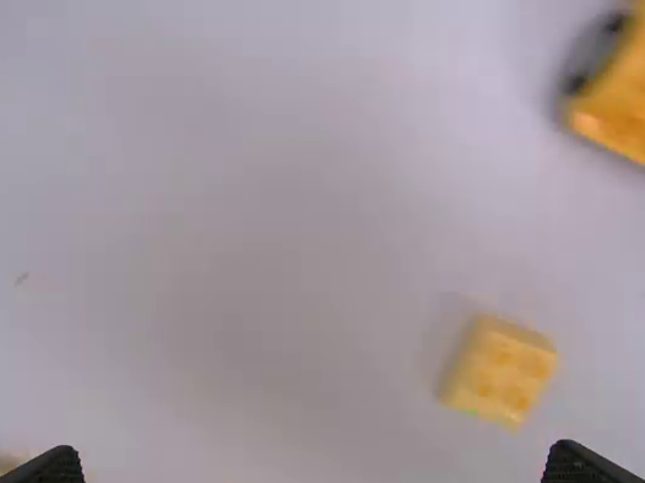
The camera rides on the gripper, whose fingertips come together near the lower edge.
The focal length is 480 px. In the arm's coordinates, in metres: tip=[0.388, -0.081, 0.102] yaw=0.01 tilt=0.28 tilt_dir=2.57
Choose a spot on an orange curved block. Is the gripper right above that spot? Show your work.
Orange curved block: pixel (635, 108)
Spot straight below the gripper: (380, 290)
Error right in the picture: about 0.086 m
Error up in the picture: about 0.073 m
Picture right, in the arm's axes = (cos(yaw), sin(yaw)) = (cos(0.01), sin(0.01)) = (1.000, 0.010)
Picture up, in the arm's axes = (-sin(yaw), cos(yaw)) = (-0.010, 1.000)
Move = error right * picture right + error up * picture up = 0.086 * (1.000, 0.010) + 0.073 * (-0.010, 1.000) = (0.085, 0.074) m
New position = tip + move = (0.388, -0.081) + (0.085, 0.074) = (0.473, -0.007) m
Distance to move = sqrt(0.085^2 + 0.074^2) = 0.113 m
Lined up (within 0.02 m)? 0.113 >= 0.02, so no
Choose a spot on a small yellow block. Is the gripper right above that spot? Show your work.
Small yellow block: pixel (504, 365)
Spot straight below the gripper: (380, 290)
Error right in the picture: about 0.054 m
Error up in the picture: about -0.028 m
Picture right, in the arm's axes = (cos(yaw), sin(yaw)) = (cos(0.01), sin(0.01)) = (1.000, 0.010)
Picture up, in the arm's axes = (-sin(yaw), cos(yaw)) = (-0.010, 1.000)
Move = error right * picture right + error up * picture up = 0.054 * (1.000, 0.010) + (-0.028) * (-0.010, 1.000) = (0.054, -0.027) m
New position = tip + move = (0.388, -0.081) + (0.054, -0.027) = (0.442, -0.108) m
Distance to move = sqrt(0.054^2 + (-0.027)^2) = 0.060 m
Lined up (within 0.02 m)? 0.060 >= 0.02, so no
